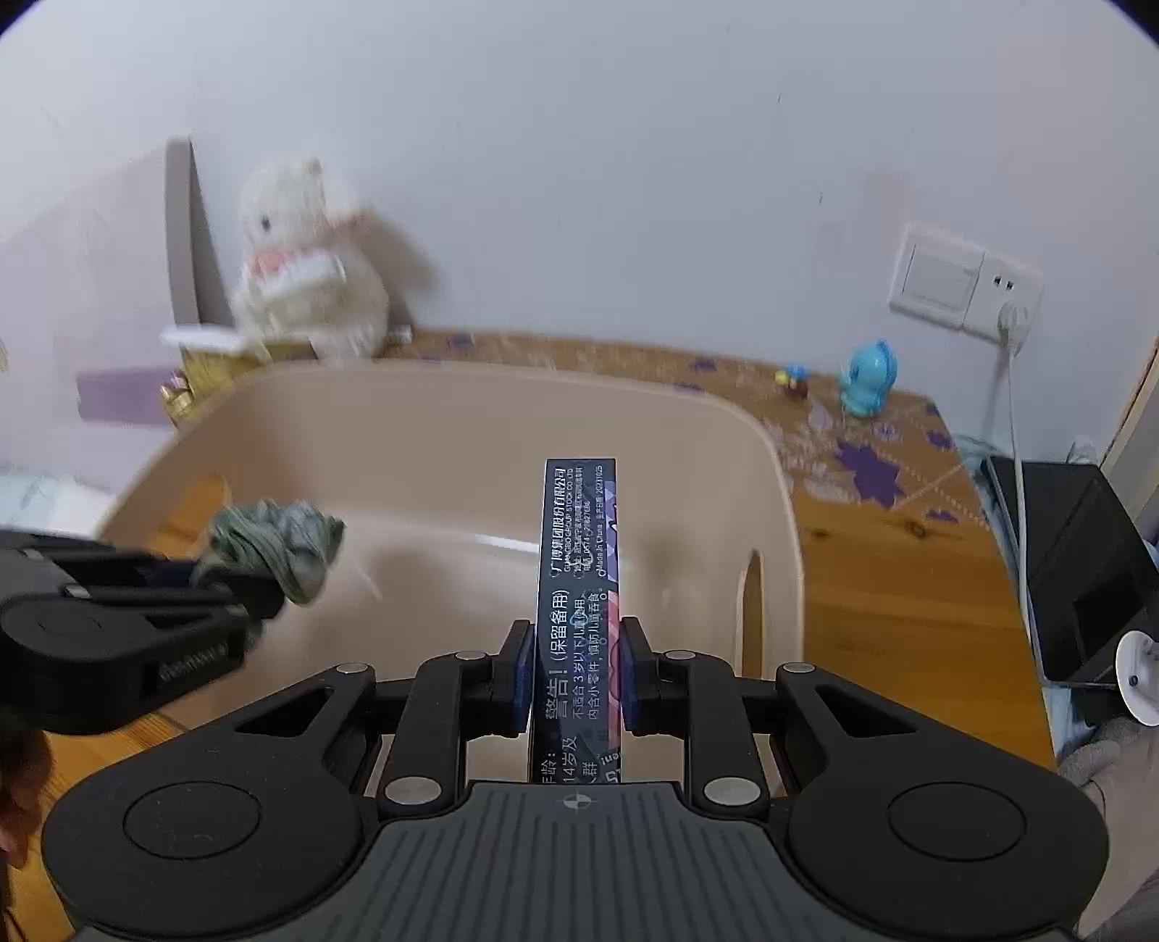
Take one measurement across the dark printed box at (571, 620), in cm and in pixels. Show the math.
Real size ≈ 2.0 cm
Edge pixels: (537, 620), (618, 622)
Size in the image = √((618 - 537)² + (622 - 620)²) = 81 px
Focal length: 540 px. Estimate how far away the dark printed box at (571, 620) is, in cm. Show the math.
Depth = focal length × real size / size in the image = 540 × 2.0 / 81 = 13.3 cm
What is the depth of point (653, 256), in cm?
47.3
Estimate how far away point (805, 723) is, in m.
0.07
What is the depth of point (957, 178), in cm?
33.9
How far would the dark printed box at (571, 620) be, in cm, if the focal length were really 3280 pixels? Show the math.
Depth = focal length × real size / size in the image = 3280 × 2.0 / 81 = 81.0 cm
